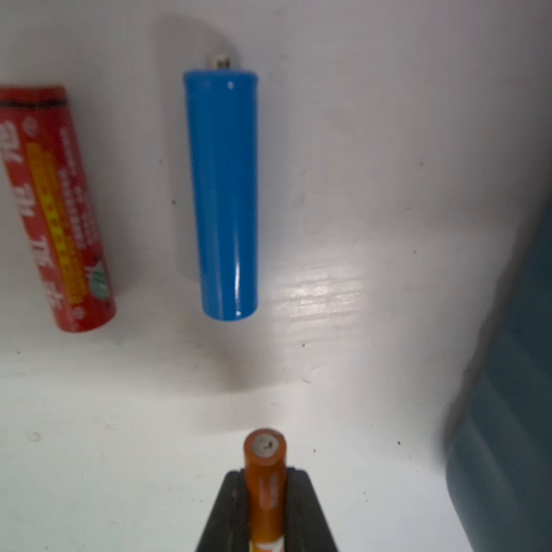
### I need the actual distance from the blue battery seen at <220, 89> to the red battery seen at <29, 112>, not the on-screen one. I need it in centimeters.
3.2 cm

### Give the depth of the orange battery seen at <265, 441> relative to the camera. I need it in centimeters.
8.5 cm

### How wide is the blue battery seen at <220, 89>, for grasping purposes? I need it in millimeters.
13 mm

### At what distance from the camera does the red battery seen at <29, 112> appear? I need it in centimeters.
6.0 cm

